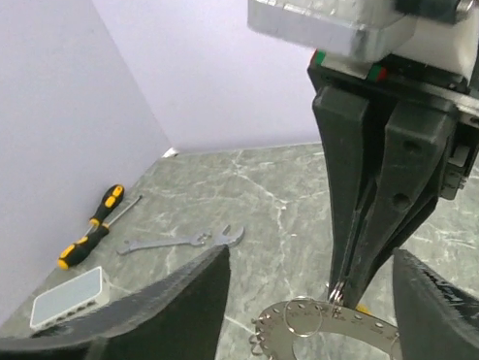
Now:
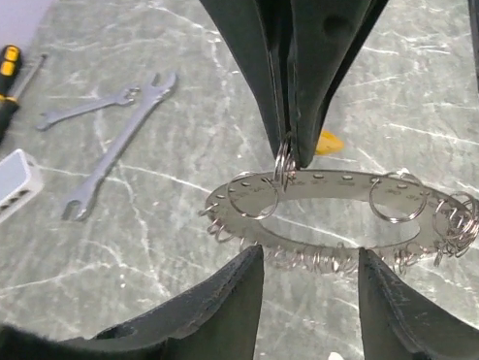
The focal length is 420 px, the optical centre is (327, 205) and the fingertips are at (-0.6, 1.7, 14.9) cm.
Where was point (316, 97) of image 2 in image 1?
[374, 249]
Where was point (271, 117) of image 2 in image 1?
[338, 260]
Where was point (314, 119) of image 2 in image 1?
[368, 267]
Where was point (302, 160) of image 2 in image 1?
[348, 301]
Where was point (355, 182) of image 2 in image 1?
[383, 331]
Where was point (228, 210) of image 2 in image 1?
[276, 324]
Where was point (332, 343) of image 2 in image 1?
out of view
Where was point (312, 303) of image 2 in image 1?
out of view
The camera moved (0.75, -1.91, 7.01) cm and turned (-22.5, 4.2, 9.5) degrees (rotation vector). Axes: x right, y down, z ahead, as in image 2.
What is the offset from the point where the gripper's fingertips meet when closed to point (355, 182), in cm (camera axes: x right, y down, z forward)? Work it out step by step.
In image 1: (383, 331)
Lens distortion: small
Corrected for the turn = (383, 331) rotated by (22.5, -4.2, -9.5) degrees = (356, 155)
Disparity in y = 155 - 182 = -27 px
Pixels from centre = 155 - 205 = -50 px
Depth = (focal length × move down - pixels from centre × move ahead) / disparity = (420 × (-1.91) - (-50) × 7.01) / (-27) = (-802.2 - (-350.5)) / (-27) = -451.7 / (-27) = 16.7 cm
Right of the camera = (x - centre x) × depth / focal length = (355 - 327) × 16.7 / 420 = 1.1 cm
Down from the camera = (y - centre y) × depth / focal length = (182 - 205) × 16.7 / 420 = -0.9 cm
Offset = (right, down, depth) - fingertips = (1.1, -0.9, 16.7) - (-0.6, 1.7, 14.9) = (1.7, -2.6, 1.8) cm
Between the fingers? no
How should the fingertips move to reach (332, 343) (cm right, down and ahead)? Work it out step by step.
In image 1: out of view, so can't triangulate
Estimated depth ≈ 34.1 cm
Right of the camera = (x - centre x) × depth / focal length = (332 - 327) × 34.1 / 420 = 0.4 cm
Down from the camera = (y - centre y) × depth / focal length = (343 - 205) × 34.1 / 420 = 11.2 cm
Offset = (right, down, depth) - fingertips = (0.4, 11.2, 34.1) - (-0.6, 1.7, 14.9) = (1.0, 9.5, 19.2) cm
Between the fingers? no
